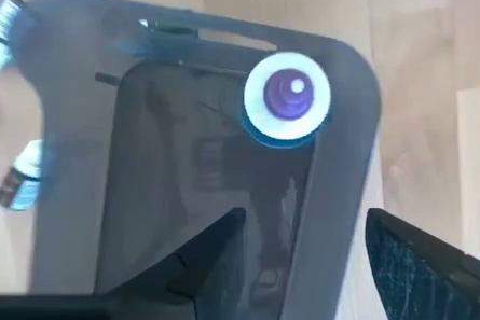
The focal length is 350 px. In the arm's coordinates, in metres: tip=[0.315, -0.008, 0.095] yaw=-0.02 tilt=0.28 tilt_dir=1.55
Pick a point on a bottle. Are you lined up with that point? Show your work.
Bottle: at (16, 193)
Going straight down, the gripper lands at: (284, 186)
Offset right in the picture ≈ -0.150 m
Offset up in the picture ≈ -0.003 m
Picture right, in the arm's axes = (cos(yaw), sin(yaw)) = (cos(-0.02), sin(-0.02)) = (1.000, -0.020)
Picture up, in the arm's axes = (-sin(yaw), cos(yaw)) = (0.020, 1.000)
Move = offset right · picture right + offset up · picture up = -0.150 · (1.000, -0.020) + (-0.003) · (0.020, 1.000) = (-0.150, 0.000) m
New position = tip + move = (0.315, -0.008) + (-0.150, 0.000) = (0.165, -0.008) m
Distance to move = √((-0.150)² + 0.000²) = 0.150 m
Lined up (within 0.02 m)? 0.150 ≥ 0.02, so no
